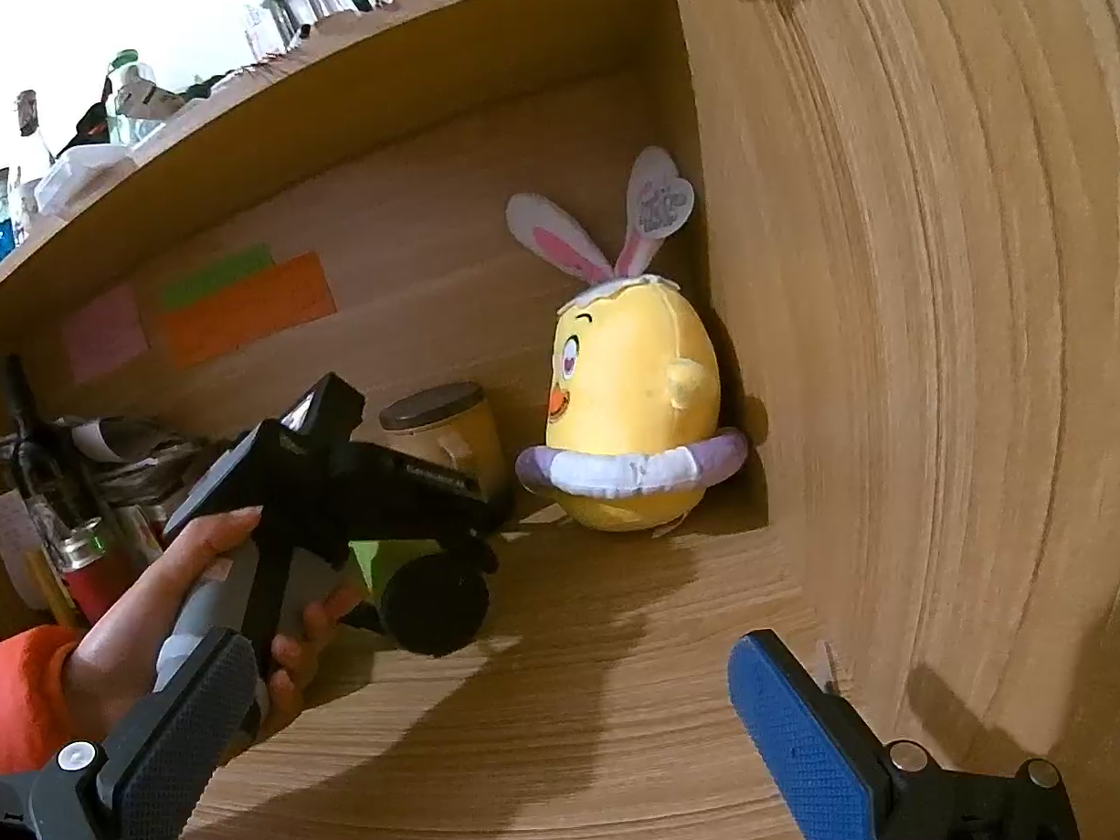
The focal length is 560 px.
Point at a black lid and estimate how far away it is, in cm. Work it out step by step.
Position in the image: (446, 401)
Opposite edges: (379, 423), (481, 389)
Size in the image = √((481 − 379)² + (423 − 389)²) = 108 px
Physical size ≈ 8.7 cm
Distance from the camera = focal length × physical size / size in the image = 560 × 8.7 / 108 = 45.1 cm
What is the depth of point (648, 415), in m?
0.33
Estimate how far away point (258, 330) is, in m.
0.52
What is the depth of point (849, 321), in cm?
16.5
